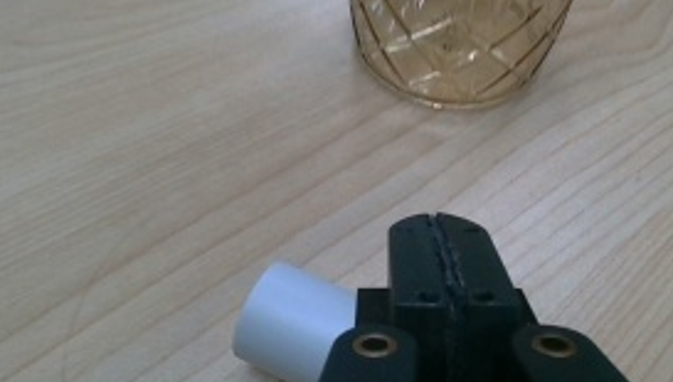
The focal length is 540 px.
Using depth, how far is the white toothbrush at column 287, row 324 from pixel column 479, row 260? 51 mm.
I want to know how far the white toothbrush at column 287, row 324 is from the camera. 120 mm.
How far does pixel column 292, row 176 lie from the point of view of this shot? 168 mm.
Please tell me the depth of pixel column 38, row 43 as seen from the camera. 201 mm.
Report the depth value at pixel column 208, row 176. 169 mm.
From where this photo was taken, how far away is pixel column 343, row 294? 126 mm.
